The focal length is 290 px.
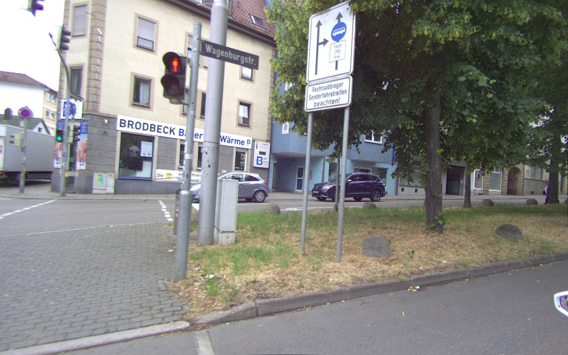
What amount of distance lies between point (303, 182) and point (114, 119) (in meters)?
13.4

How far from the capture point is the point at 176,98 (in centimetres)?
379

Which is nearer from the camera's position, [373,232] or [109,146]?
[373,232]

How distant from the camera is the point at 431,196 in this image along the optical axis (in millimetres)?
6092

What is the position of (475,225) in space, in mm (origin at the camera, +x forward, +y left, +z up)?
(7402, -4809, -1117)

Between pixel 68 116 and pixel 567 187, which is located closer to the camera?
pixel 68 116

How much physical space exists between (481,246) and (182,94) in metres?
5.98

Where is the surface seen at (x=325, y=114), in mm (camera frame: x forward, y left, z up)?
(6582, -886, 1428)

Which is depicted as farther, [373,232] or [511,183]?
[511,183]

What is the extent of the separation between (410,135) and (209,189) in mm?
4523

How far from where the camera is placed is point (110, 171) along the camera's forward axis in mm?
15820

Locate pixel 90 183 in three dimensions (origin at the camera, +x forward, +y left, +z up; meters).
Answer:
(15.45, 10.41, -0.19)

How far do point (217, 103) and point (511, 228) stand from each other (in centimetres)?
692

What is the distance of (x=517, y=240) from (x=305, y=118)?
5.21 metres

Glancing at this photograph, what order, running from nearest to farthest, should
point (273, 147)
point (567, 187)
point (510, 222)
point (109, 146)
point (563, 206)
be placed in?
point (510, 222)
point (563, 206)
point (109, 146)
point (273, 147)
point (567, 187)

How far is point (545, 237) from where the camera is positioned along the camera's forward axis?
21.8 feet

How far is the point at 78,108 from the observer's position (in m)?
15.5

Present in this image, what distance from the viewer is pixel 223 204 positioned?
19.0 feet

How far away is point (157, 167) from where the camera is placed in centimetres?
1747

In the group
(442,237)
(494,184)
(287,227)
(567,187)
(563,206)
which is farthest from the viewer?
(567,187)

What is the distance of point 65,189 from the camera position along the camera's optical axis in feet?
51.2

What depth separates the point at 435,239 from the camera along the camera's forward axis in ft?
19.1

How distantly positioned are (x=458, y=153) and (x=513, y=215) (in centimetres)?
395
